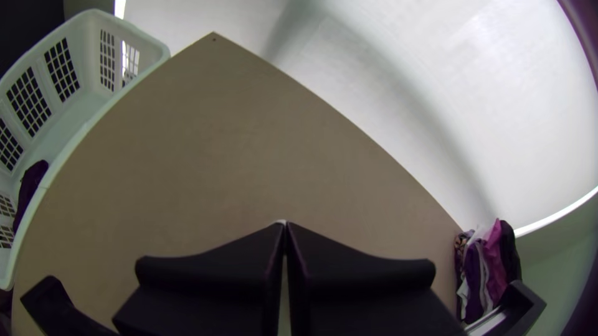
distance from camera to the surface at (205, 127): 292 millimetres
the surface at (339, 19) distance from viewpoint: 340 millimetres
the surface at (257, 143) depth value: 321 millimetres
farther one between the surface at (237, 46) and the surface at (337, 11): The surface at (237, 46)
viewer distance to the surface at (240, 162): 297 millimetres
